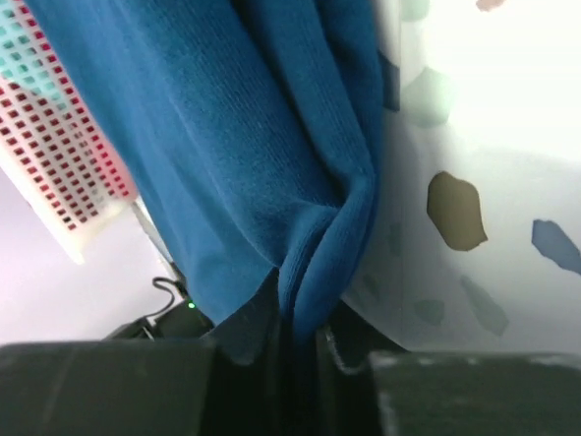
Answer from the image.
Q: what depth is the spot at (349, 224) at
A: 3.3 in.
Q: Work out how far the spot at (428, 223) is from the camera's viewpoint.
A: 3.4 in.
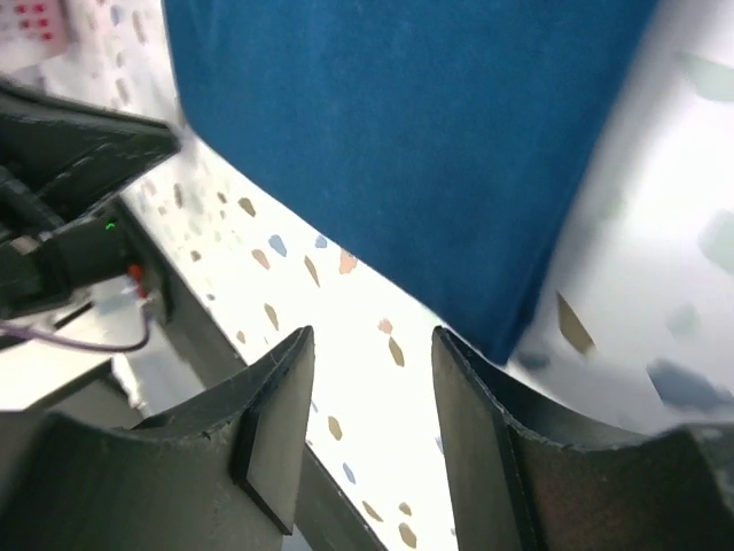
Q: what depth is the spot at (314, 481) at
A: 12.5 in.
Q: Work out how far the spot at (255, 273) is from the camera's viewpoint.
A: 10.9 in.
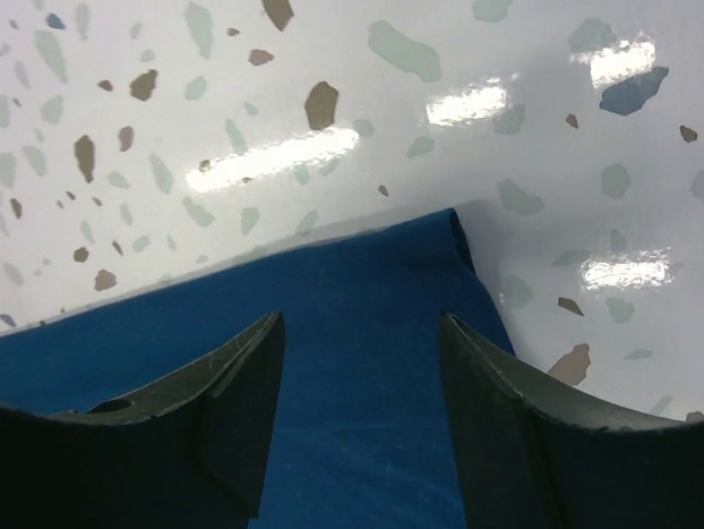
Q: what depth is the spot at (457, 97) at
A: 6.3 in.
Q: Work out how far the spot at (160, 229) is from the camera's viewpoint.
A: 9.2 in.
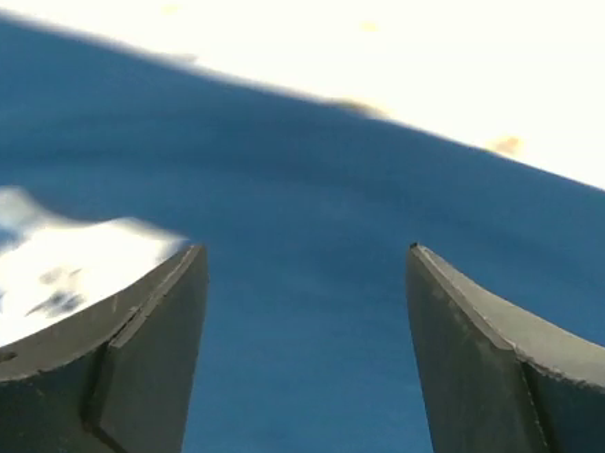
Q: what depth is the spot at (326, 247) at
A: 9.5 in.
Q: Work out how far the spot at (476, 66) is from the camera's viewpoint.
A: 8.5 in.
